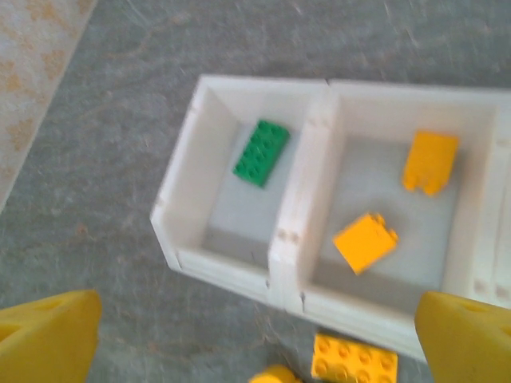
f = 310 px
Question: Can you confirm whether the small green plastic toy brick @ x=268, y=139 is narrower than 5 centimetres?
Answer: yes

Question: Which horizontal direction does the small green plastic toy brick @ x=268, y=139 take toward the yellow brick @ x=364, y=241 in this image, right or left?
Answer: right

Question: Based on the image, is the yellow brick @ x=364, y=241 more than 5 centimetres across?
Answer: no

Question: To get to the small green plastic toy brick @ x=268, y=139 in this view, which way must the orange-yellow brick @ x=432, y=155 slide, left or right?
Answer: left

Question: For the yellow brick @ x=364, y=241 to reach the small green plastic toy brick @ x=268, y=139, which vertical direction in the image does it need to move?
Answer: up

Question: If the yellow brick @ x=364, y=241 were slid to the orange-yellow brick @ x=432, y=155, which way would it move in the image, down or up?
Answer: up

